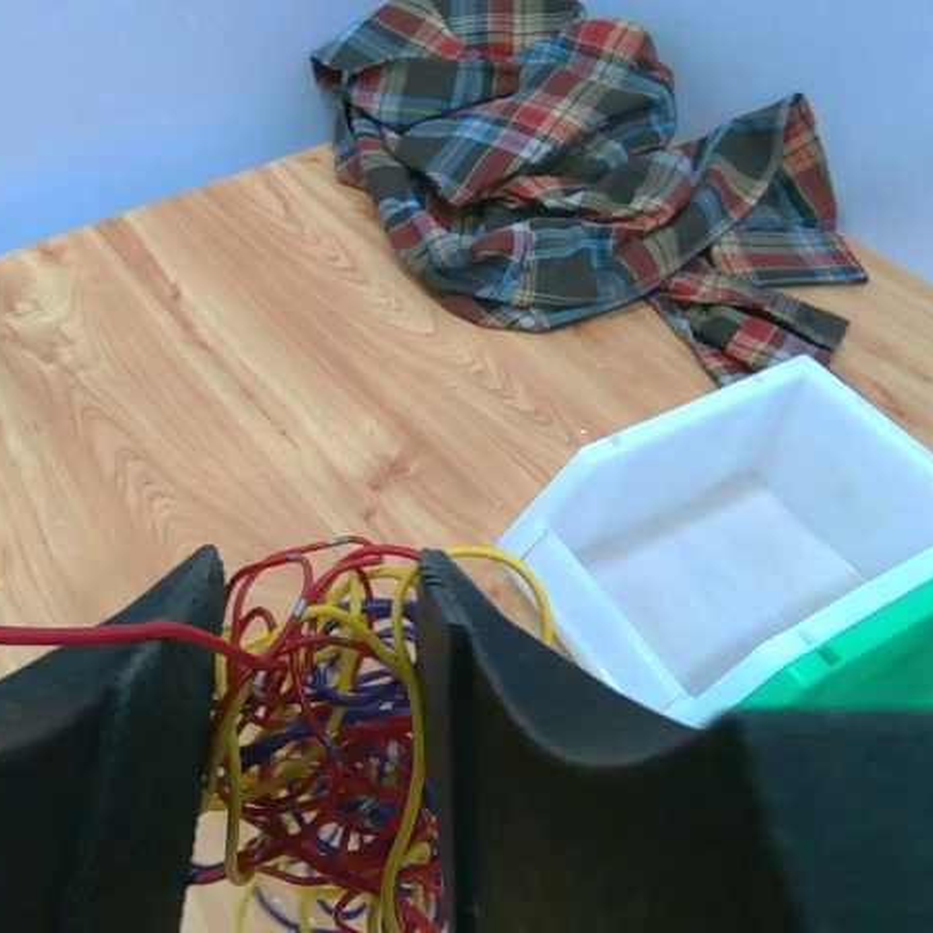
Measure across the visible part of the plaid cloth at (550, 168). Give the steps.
Actual span: about 39.0 cm
Edge pixels: (340, 117), (843, 239)
Span in pixels = sqrt((843 - 340)^2 + (239 - 117)^2) = 518 px
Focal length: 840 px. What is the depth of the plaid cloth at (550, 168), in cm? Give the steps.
Distance from the camera = focal length * actual span / span in pixels = 840 * 39.0 / 518 = 63.2 cm
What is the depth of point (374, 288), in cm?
57.2
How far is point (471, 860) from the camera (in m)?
0.08
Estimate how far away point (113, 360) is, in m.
0.53
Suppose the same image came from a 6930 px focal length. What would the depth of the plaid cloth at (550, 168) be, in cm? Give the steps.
Distance from the camera = focal length * actual span / span in pixels = 6930 * 39.0 / 518 = 521.8 cm
